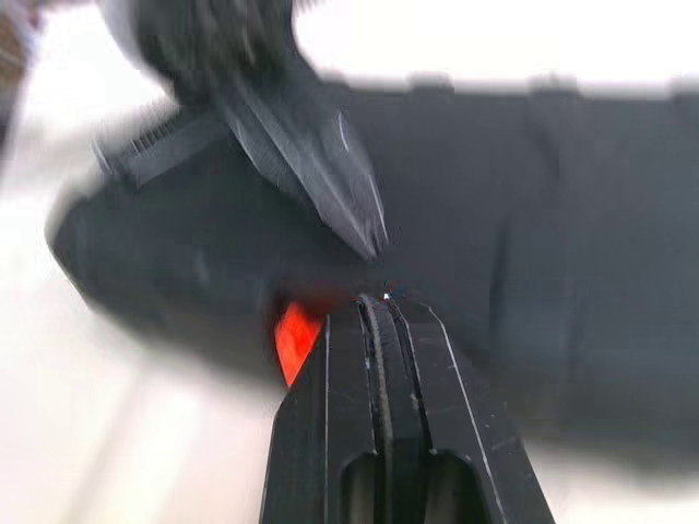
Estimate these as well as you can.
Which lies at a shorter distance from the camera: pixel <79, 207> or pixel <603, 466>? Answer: Pixel <603, 466>
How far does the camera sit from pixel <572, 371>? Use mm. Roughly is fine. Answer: 102 mm
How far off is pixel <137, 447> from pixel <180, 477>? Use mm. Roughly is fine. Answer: 23 mm
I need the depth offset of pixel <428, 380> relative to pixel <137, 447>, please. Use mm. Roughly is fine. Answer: -91 mm
